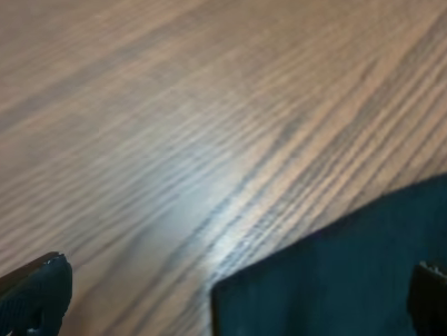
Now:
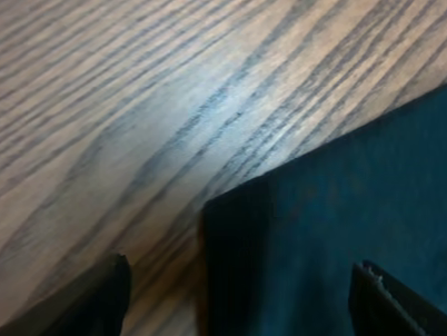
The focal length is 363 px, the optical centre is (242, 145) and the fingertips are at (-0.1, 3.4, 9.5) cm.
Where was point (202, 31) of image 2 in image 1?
[212, 158]
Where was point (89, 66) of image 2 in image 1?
[132, 182]
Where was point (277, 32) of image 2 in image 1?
[264, 158]
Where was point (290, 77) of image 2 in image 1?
[274, 190]
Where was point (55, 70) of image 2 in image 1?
[108, 186]
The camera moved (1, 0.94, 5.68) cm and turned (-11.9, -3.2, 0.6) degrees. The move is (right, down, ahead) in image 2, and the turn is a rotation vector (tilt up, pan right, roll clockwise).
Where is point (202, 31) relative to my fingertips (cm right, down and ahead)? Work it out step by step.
Same point in image 1: (212, 158)
Lens distortion: small
Without the rotation = (212, 158) rotated by (11.9, 3.2, -0.6) degrees = (232, 82)
Disparity in y = 82 - 31 = 51 px
Pixels from centre = 82 - 145 = -63 px
Depth = (focal length × move down - pixels from centre × move ahead) / disparity = (363 × 0.94 - (-63) × 5.68) / 51 = (341.22 - (-357.84)) / 51 = 699.06 / 51 = 13.7 cm
Right of the camera = (x - centre x) × depth / focal length = (202 - 242) × 13.7 / 363 = -1.5 cm
Down from the camera = (y - centre y) × depth / focal length = (31 - 145) × 13.7 / 363 = -4.3 cm
Offset = (right, down, depth) - fingertips = (-1.5, -4.3, 13.7) - (-0.1, 3.4, 9.5) = (-1.4, -7.7, 4.2) cm
If I closed now, would that point be between the fingertips? no
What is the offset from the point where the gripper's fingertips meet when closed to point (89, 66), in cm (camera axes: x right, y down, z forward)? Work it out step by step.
Same point in image 1: (132, 182)
Lens distortion: small
Without the rotation = (132, 182) rotated by (11.9, 3.2, -0.6) degrees = (154, 107)
Disparity in x = 154 - 89 = 65 px
Pixels from centre = 154 - 242 = -88 px
Depth = (focal length × move right - pixels from centre × move ahead) / disparity = (363 × 1 - (-88) × 5.68) / 65 = (363 - (-499.84)) / 65 = 862.84 / 65 = 13.3 cm
Right of the camera = (x - centre x) × depth / focal length = (89 - 242) × 13.3 / 363 = -5.6 cm
Down from the camera = (y - centre y) × depth / focal length = (66 - 145) × 13.3 / 363 = -2.9 cm
Offset = (right, down, depth) - fingertips = (-5.6, -2.9, 13.3) - (-0.1, 3.4, 9.5) = (-5.5, -6.3, 3.8) cm
If I closed now, would that point be between the fingertips? no
